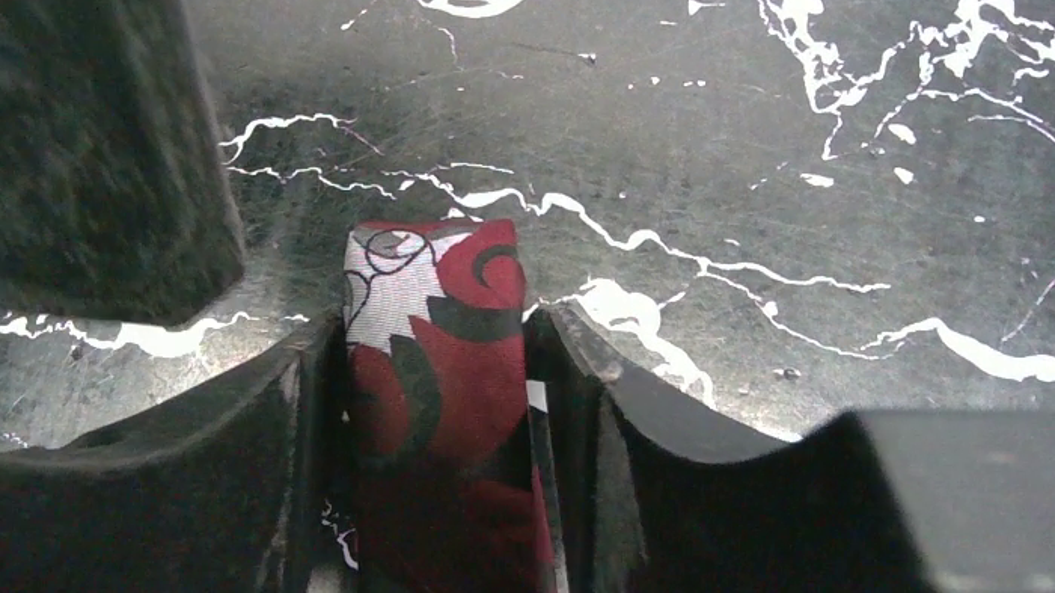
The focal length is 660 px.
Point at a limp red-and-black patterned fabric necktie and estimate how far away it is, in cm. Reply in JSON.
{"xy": [446, 497], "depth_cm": 10.7}
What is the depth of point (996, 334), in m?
0.164
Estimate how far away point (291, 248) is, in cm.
15.7
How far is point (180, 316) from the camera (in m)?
0.069
